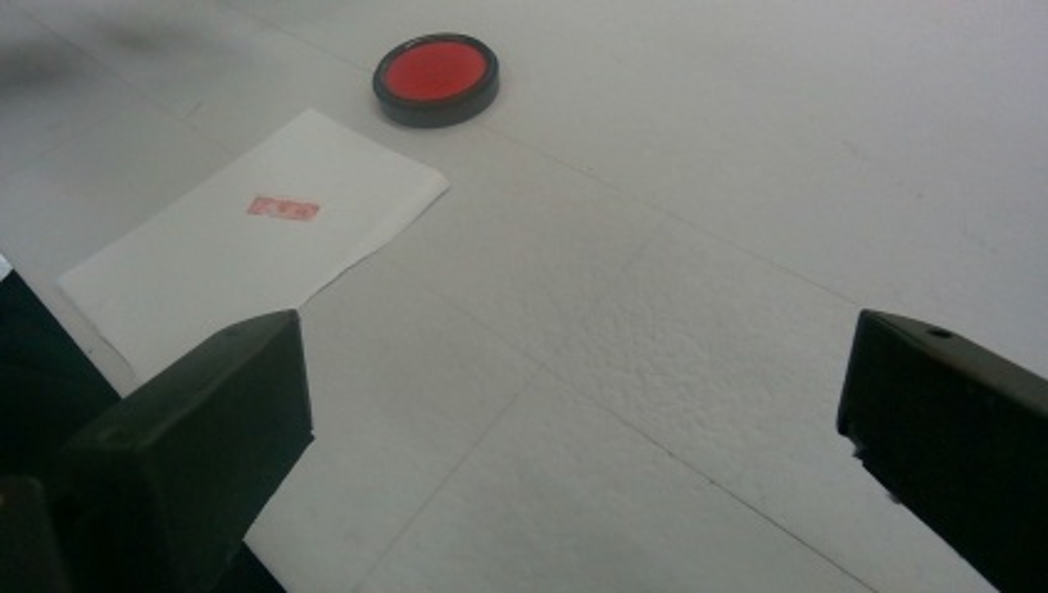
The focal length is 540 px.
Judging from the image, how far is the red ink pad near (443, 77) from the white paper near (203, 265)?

151 mm

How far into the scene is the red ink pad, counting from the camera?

286 mm

